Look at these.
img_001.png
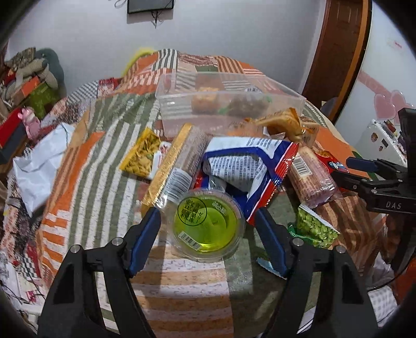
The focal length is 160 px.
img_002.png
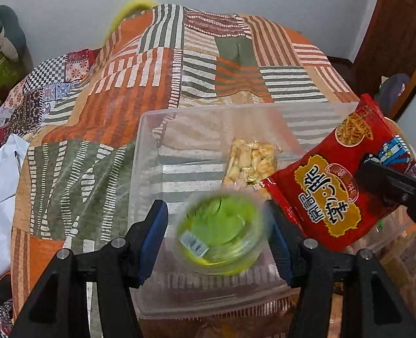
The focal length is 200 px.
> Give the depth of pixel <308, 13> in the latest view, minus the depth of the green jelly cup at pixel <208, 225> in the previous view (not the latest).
102.7 centimetres
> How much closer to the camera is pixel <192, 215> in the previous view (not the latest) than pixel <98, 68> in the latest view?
34.5 centimetres
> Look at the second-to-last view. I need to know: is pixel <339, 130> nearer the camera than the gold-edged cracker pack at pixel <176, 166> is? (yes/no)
no
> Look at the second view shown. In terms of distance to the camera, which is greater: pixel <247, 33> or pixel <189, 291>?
pixel <247, 33>
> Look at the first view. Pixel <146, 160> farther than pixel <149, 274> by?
6.9 centimetres
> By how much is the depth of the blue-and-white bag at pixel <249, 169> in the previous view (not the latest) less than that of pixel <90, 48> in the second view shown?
91.6 centimetres
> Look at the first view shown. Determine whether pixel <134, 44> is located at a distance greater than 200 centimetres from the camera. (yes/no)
no
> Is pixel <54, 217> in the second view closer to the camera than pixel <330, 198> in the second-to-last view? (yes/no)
no
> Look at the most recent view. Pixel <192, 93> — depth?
35.5 centimetres
